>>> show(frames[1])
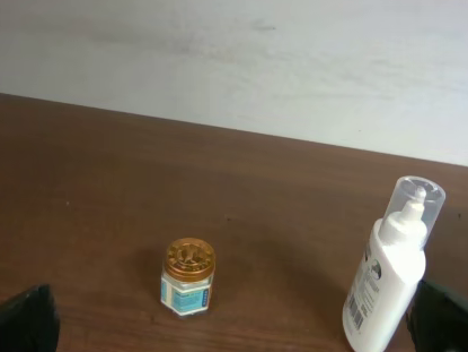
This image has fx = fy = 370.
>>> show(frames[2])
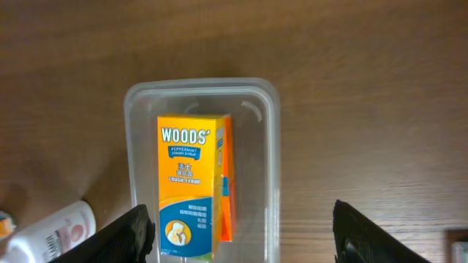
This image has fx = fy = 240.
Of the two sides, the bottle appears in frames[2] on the left.
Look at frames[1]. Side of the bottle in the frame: right.
